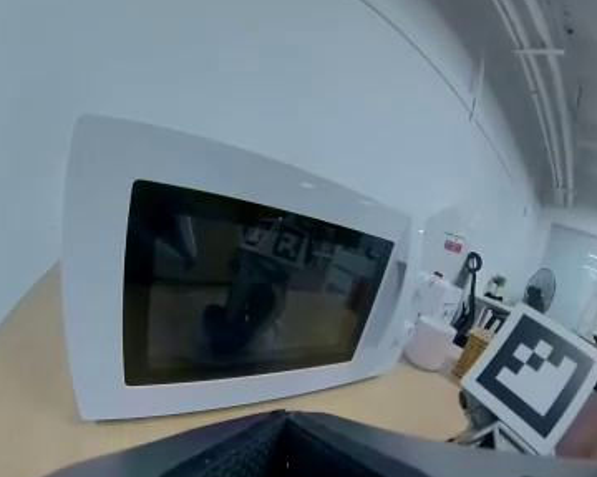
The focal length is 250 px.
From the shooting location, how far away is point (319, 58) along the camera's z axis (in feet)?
3.287

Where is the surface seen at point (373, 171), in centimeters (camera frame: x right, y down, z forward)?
(37.8, -34.5, 125.6)

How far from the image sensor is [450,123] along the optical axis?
1.576 m

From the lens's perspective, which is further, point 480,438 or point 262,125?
point 262,125

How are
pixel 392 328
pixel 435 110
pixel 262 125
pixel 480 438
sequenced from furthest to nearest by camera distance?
pixel 435 110, pixel 262 125, pixel 392 328, pixel 480 438

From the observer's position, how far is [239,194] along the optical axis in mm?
185

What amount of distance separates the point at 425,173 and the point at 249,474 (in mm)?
1714

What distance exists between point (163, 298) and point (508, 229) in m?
3.600

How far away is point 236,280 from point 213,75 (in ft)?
2.926

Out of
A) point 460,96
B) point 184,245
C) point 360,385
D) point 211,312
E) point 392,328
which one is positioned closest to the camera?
point 184,245

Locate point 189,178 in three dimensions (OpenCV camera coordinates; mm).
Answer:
(-73, -43, 163)

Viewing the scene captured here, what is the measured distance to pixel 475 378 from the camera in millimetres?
111

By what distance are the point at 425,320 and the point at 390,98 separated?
1.213 metres

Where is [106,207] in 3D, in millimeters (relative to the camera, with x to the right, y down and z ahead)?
(-121, -24, 138)

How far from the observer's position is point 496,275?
2.683 meters

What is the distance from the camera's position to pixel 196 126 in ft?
2.637

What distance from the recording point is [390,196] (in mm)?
1351

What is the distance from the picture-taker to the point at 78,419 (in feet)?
0.479

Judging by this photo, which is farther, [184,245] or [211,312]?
[211,312]

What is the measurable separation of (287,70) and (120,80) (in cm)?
60.3

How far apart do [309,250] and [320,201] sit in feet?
0.151

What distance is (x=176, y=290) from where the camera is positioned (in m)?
0.174

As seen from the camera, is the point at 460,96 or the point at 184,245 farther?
the point at 460,96
